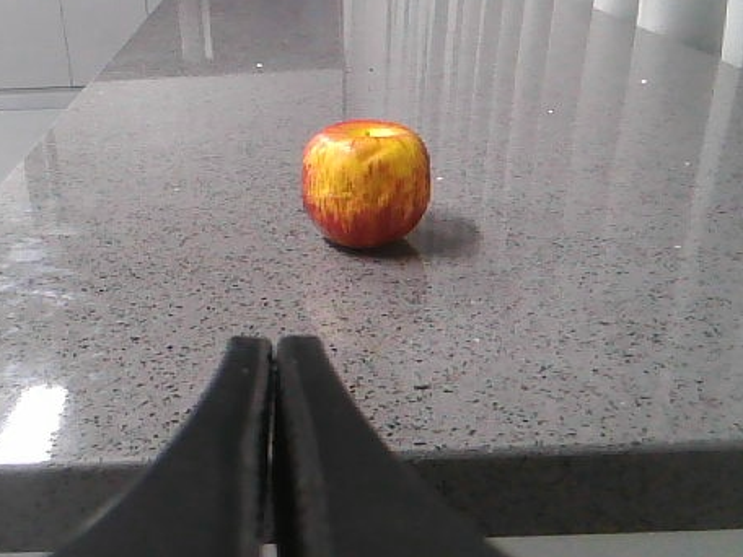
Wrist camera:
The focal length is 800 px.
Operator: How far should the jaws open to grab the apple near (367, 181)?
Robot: about 7 cm
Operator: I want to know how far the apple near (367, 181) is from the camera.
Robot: about 42 cm
